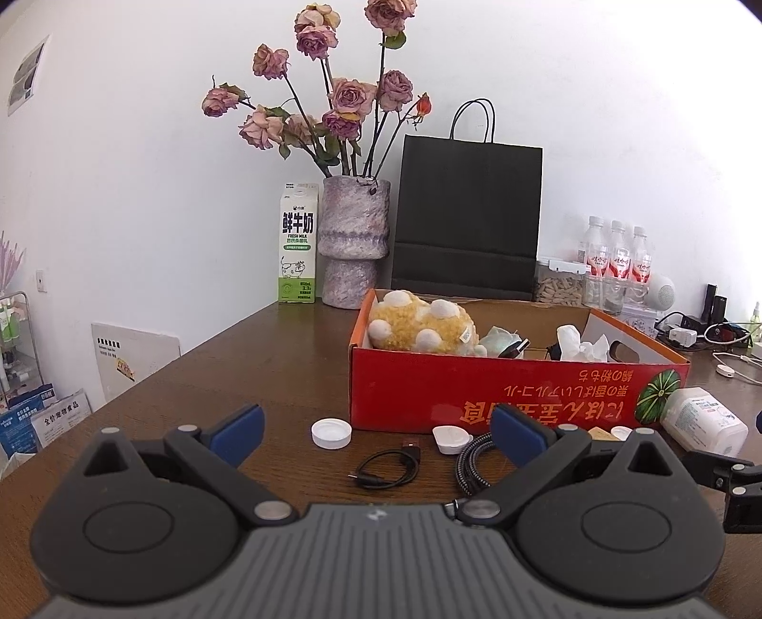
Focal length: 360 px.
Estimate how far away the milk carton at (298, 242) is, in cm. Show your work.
True size ≈ 7.1 cm
Opposite edges: (279, 242), (316, 243)
Size in pixels = sqrt((316 - 279)^2 + (243 - 242)^2) = 37 px
Depth = focal length * true size / size in pixels = 360 * 7.1 / 37 = 69.1 cm
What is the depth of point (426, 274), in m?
0.614
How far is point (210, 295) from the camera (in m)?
0.807
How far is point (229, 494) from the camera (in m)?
0.062
